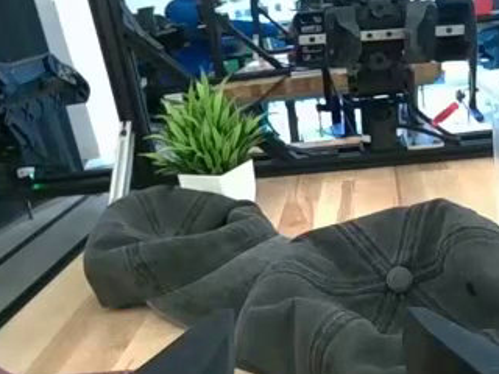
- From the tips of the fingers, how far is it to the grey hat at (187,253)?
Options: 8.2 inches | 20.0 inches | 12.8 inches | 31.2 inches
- 12.8 inches
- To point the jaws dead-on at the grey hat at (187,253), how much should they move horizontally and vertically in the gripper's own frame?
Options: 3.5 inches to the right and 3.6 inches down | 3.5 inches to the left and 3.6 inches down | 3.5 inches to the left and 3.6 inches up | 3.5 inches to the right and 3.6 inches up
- 3.5 inches to the left and 3.6 inches down
